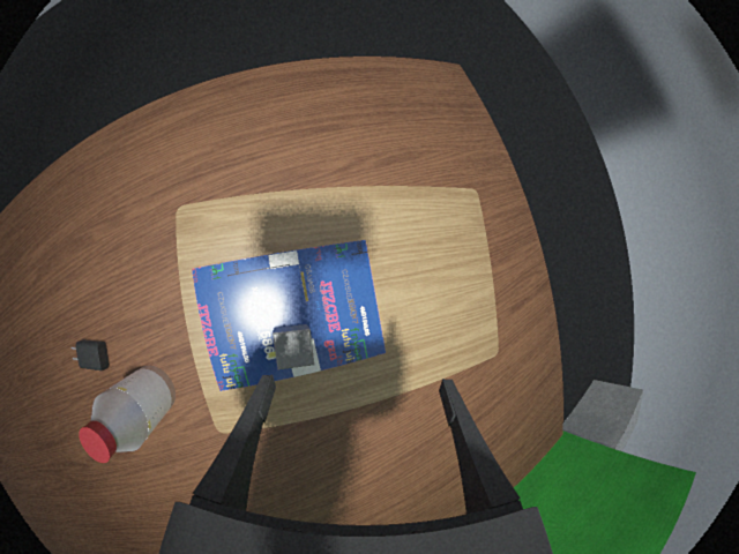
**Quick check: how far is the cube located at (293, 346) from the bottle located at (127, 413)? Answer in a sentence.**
My estimate is 6.4 in.

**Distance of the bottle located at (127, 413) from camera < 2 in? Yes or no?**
no

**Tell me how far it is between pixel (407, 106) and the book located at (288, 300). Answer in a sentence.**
That's roughly 12.4 in.

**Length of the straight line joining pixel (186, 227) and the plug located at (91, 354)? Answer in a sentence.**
The distance is about 7.3 in.

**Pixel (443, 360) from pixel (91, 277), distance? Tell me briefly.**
About 18.0 in, straight-line.

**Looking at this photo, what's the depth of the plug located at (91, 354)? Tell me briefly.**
About 6.3 in from the camera.

